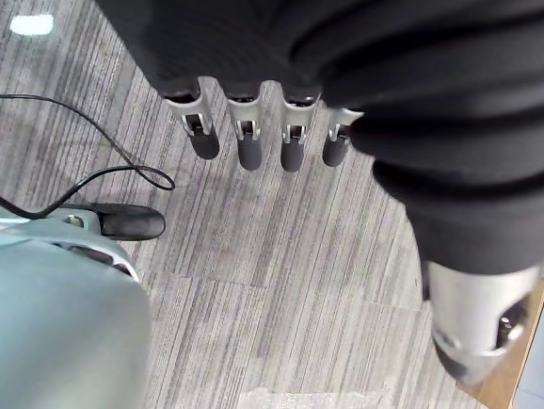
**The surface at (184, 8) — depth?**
It's roughly 7.0cm from the lens.

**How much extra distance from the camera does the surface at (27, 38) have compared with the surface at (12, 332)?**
42.8cm.

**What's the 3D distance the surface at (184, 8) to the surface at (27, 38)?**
About 69.2cm, straight-line.

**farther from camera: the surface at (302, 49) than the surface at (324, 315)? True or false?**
False.

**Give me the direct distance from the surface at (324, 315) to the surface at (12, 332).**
roughly 80.0cm

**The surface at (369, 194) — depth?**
87.3cm from the camera.

